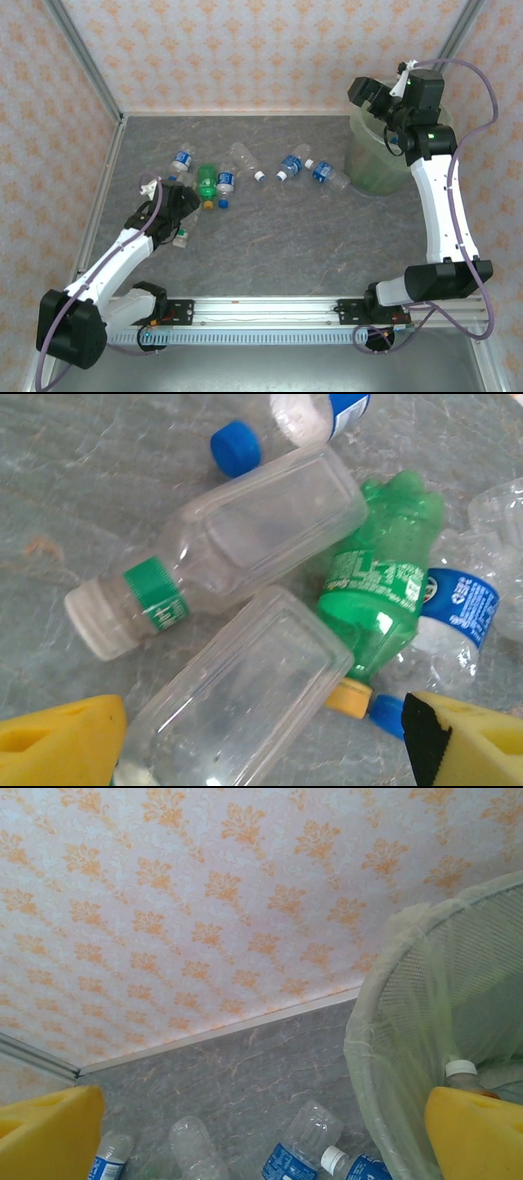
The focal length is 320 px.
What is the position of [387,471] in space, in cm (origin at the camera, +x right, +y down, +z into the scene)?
(11.4, -10.5, 28.0)

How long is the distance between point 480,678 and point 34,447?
0.364 metres

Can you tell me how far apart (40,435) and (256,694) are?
0.639ft

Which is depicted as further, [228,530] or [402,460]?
[402,460]

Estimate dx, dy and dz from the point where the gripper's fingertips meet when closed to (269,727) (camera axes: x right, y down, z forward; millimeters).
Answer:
(4, 24, 44)

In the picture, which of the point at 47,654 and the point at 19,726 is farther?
the point at 47,654

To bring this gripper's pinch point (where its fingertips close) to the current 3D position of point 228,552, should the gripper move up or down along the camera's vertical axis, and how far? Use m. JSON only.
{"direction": "up", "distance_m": 0.054}

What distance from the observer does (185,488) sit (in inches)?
8.39

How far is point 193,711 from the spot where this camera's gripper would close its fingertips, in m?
0.050

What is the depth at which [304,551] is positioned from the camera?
17.2cm

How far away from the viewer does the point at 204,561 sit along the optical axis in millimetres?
160

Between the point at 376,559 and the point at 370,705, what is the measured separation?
0.100 meters

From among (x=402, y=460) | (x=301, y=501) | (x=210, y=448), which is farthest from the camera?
(x=402, y=460)

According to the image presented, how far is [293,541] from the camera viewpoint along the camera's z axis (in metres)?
0.168

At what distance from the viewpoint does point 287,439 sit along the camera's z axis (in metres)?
0.249

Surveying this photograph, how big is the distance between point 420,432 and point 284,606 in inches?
10.54

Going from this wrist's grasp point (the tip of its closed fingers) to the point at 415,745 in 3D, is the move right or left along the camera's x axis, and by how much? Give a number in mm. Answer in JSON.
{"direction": "right", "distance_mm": 42}

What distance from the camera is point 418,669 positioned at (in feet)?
0.653

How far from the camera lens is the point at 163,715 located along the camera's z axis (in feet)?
0.433

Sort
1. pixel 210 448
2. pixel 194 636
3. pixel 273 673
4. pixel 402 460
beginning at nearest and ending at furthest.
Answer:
1. pixel 273 673
2. pixel 194 636
3. pixel 210 448
4. pixel 402 460

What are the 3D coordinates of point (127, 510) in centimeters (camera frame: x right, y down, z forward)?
(-8.0, -5.0, 19.7)

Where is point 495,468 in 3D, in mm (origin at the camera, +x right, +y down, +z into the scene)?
(251, -130, 336)

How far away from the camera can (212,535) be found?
6.32 inches

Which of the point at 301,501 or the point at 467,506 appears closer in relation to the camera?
the point at 301,501

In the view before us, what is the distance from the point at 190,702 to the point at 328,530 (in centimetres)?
11.2

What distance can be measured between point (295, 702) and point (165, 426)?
7.67 inches

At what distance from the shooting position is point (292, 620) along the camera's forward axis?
0.146m
